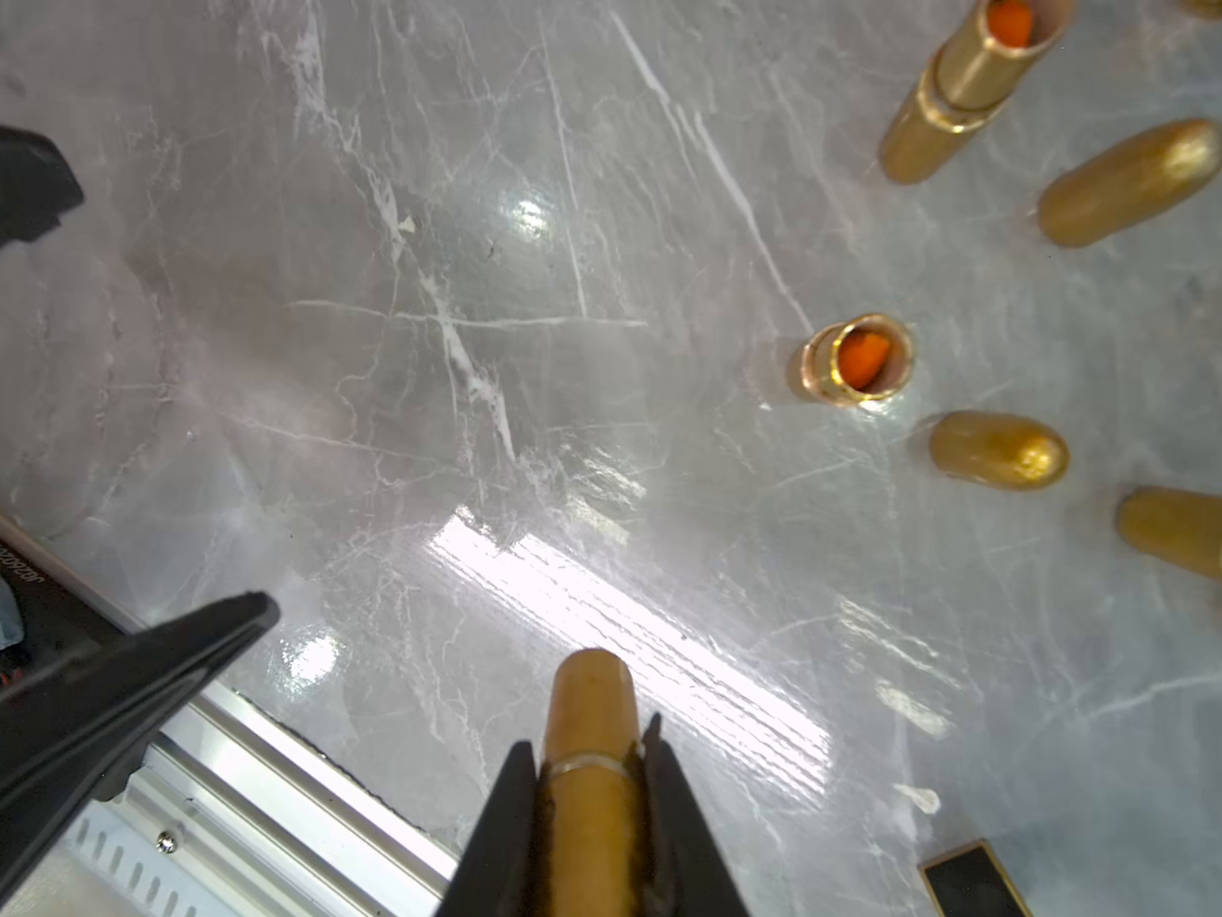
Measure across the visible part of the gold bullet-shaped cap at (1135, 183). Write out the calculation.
Real size: about 1.7 cm
Opposite edges: (1116, 145), (1152, 217)
Apparent size = sqrt((1152 - 1116)^2 + (217 - 145)^2) = 80 px
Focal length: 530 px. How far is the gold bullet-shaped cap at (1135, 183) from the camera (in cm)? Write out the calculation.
Depth = focal length * real size / apparent size = 530 * 1.7 / 80 = 11.3 cm
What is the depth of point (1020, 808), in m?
0.17
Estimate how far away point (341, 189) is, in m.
0.19
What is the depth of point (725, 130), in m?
0.16
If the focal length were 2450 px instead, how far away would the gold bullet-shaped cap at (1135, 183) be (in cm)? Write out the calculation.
Depth = focal length * real size / apparent size = 2450 * 1.7 / 80 = 52.1 cm
